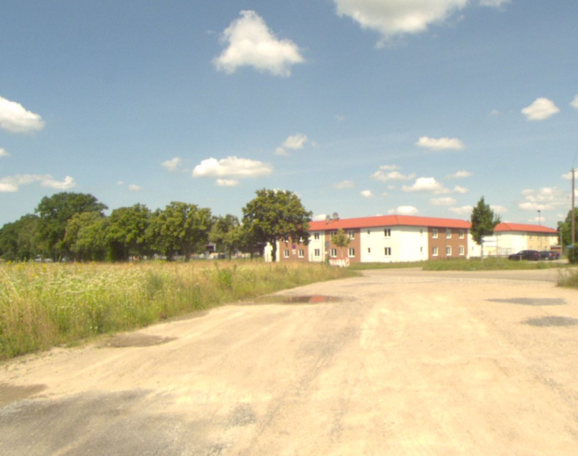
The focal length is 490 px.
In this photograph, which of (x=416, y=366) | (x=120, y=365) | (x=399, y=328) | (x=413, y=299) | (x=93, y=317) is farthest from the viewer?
(x=413, y=299)

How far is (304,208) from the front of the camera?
58.9 meters

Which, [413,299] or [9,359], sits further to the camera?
[413,299]

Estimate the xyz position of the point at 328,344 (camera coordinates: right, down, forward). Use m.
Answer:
(0.74, 2.10, 8.69)

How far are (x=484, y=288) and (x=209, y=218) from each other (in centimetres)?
6521

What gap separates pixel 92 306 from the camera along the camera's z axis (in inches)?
433

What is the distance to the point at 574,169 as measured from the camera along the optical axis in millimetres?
44418

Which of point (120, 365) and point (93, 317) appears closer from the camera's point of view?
point (120, 365)

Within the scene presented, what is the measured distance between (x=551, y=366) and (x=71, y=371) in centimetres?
696

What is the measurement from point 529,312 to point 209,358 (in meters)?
7.83

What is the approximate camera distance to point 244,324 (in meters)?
11.8

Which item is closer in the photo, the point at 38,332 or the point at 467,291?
the point at 38,332

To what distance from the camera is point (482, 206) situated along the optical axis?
43.3 meters

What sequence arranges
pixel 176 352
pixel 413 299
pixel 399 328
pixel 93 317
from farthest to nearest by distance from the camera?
pixel 413 299, pixel 93 317, pixel 399 328, pixel 176 352

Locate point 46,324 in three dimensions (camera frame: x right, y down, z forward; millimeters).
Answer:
(-4174, 1713, 9058)

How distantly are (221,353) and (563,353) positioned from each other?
5526 millimetres

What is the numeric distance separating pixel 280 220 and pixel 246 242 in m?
5.77

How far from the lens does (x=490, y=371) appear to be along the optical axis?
6191 millimetres

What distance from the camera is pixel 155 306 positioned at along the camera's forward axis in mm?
12536

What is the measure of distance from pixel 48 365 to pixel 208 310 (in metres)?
7.02

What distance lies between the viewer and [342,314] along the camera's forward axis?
12923 millimetres

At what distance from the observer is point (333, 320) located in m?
11.9

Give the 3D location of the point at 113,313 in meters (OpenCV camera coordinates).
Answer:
(-3.94, 1.99, 11.75)
